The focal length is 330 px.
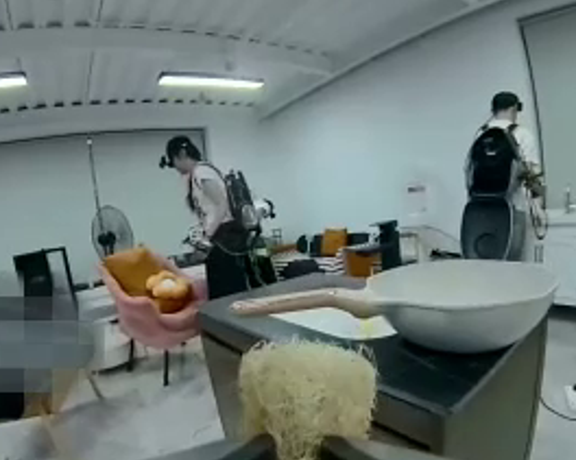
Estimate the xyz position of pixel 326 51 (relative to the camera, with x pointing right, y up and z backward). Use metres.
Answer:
(0.448, 2.221, -3.877)

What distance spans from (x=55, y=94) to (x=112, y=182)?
4.728ft

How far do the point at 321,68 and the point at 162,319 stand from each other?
11.266 feet

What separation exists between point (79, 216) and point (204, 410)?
3847mm

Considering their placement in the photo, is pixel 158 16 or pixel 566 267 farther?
pixel 158 16

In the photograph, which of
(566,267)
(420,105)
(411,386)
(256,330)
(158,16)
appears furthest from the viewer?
(420,105)

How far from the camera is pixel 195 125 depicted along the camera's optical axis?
16.806 feet

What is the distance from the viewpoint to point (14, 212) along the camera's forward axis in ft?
12.553

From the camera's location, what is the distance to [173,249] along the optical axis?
503.0cm

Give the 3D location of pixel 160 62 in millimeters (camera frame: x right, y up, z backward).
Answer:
(-1493, 2001, -3631)

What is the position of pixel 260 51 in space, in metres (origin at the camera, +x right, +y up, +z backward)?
(-0.309, 1.981, -3.484)

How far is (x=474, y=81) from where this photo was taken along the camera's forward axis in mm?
2901

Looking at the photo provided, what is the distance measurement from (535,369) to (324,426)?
27.34 inches

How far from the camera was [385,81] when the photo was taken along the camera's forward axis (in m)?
3.731

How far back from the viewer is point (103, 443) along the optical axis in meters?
1.412

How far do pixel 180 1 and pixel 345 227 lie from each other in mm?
3272

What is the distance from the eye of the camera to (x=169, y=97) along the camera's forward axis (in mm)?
4663

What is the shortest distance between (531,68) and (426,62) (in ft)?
3.635

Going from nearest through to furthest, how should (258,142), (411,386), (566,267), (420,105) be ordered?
(411,386), (566,267), (420,105), (258,142)

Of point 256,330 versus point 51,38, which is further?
point 51,38

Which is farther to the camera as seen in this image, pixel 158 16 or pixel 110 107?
pixel 110 107

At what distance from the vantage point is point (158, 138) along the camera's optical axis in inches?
195.30

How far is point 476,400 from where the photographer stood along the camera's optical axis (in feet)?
1.094
